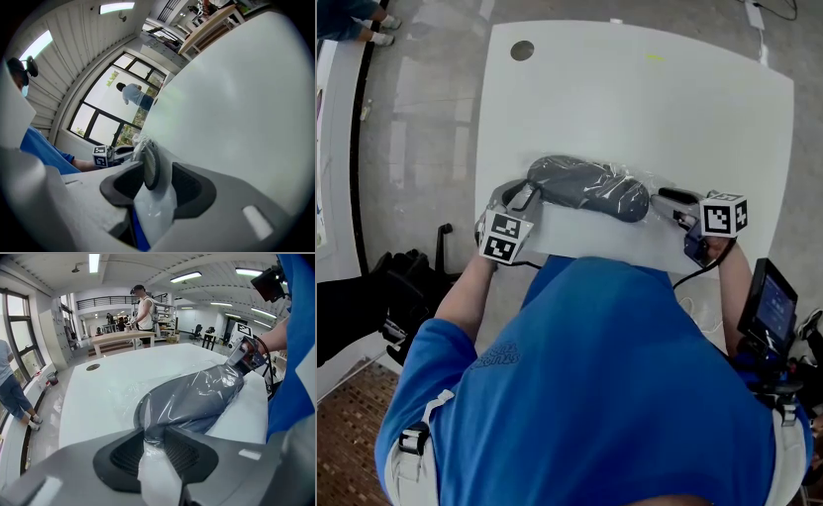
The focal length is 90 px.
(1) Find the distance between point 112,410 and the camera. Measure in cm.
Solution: 15.2 centimeters
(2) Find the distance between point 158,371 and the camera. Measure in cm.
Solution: 28.5 centimeters
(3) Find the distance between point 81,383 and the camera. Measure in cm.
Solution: 21.0 centimeters
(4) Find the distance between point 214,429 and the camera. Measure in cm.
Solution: 13.1 centimeters
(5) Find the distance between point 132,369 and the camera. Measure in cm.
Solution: 29.0 centimeters
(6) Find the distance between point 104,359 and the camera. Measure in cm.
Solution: 35.8 centimeters
